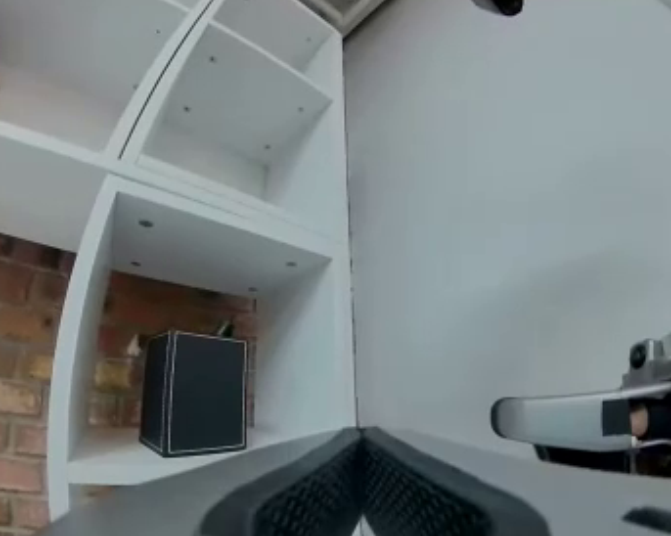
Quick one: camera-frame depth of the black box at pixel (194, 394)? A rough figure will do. 255 mm
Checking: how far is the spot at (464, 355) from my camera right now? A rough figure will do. 566 mm
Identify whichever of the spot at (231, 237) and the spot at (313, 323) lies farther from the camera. the spot at (313, 323)
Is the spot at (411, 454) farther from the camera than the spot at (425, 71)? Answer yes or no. no
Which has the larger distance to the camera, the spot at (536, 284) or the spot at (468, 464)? the spot at (536, 284)
